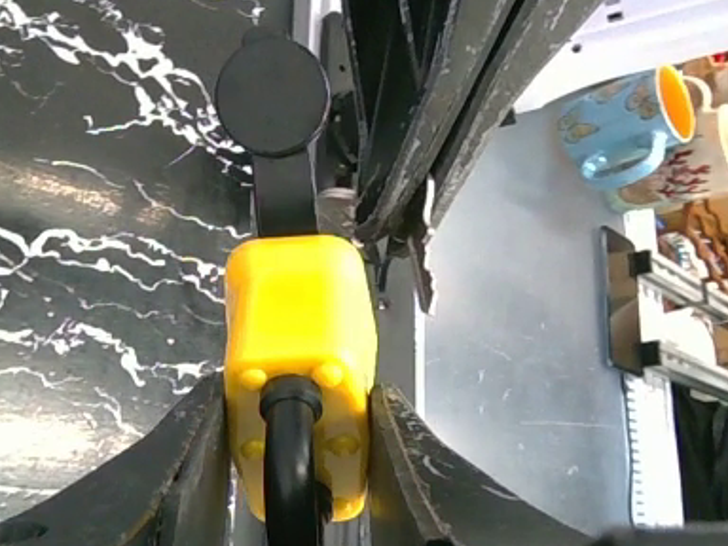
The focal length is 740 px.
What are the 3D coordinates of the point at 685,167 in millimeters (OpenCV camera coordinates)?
(342, -112, 821)

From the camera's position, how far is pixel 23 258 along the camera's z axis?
1.240 feet

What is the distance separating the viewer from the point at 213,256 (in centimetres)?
46.8

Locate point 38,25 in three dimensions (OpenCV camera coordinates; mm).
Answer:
(-187, -142, 415)

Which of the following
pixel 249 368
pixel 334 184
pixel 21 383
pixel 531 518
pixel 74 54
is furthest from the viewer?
pixel 334 184

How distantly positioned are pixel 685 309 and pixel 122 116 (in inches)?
31.24

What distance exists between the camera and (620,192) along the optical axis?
87.3cm

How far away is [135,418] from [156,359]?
0.037 m

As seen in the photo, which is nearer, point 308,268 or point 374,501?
point 374,501

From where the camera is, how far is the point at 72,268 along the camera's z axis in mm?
397

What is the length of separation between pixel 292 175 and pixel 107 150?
318mm

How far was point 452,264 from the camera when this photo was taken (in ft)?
2.132

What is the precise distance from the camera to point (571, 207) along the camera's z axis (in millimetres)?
828

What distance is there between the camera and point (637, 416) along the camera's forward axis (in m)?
0.834

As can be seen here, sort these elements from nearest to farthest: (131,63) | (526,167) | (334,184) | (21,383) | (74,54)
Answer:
(21,383) < (74,54) < (131,63) < (334,184) < (526,167)

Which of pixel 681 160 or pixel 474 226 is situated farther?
pixel 681 160

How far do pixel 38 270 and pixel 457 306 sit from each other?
36.3 cm

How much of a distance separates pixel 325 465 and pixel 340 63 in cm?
48.4

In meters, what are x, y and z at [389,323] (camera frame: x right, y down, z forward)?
(0.019, 0.039, 0.567)

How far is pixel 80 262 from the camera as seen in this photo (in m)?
0.401

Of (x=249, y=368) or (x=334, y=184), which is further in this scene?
(x=334, y=184)

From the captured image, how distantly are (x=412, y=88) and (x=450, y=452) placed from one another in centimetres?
9.7

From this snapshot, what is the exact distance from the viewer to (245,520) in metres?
0.443
